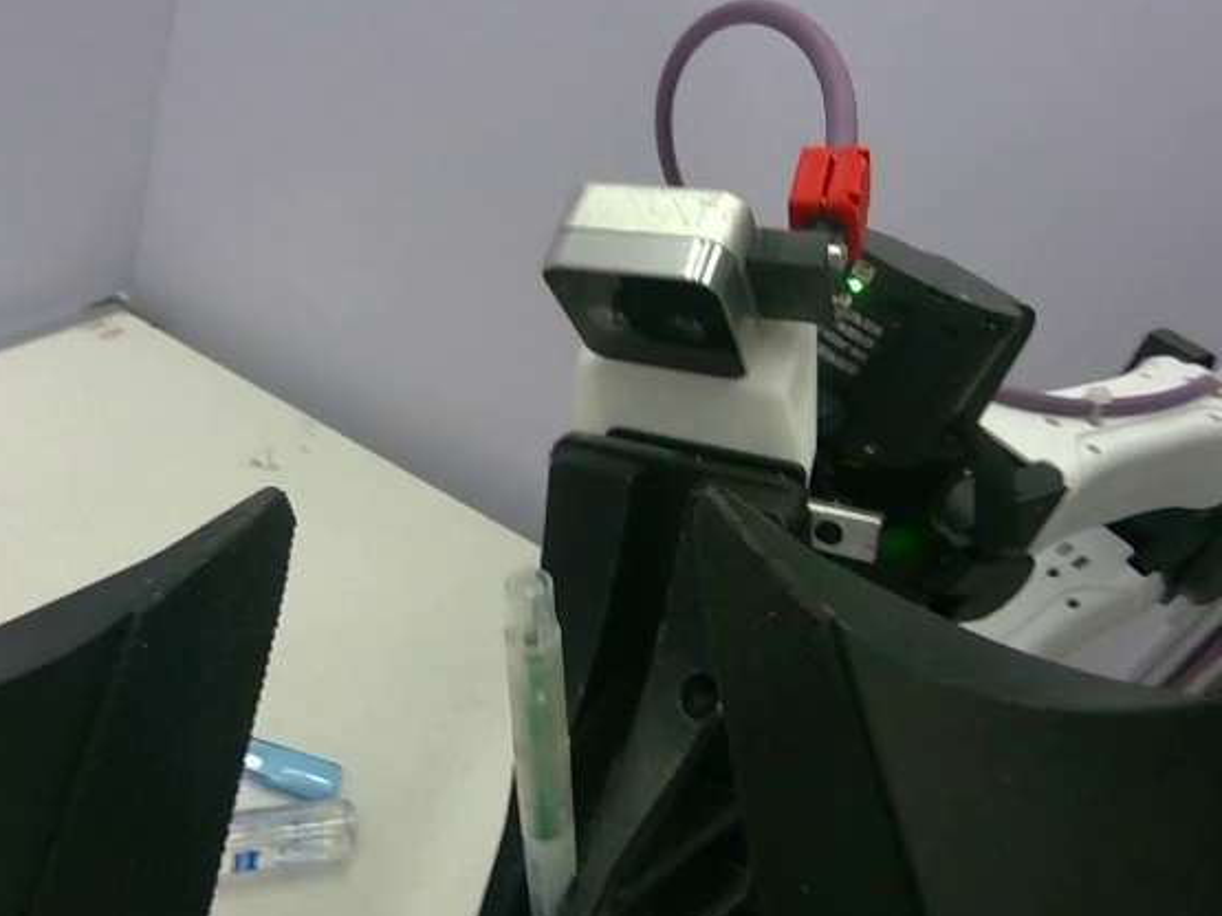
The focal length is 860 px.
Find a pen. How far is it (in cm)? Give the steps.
Location: (533, 633)
Edges: (515, 751), (568, 747)
Apparent size = √((568 − 515)² + (751 − 747)²) = 53 px
Physical size ≈ 1.1 cm
Depth = focal length × physical size ÷ apparent size = 860 × 1.1 ÷ 53 = 17.8 cm
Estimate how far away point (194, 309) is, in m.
0.930
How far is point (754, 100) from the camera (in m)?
0.664
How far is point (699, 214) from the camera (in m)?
0.172
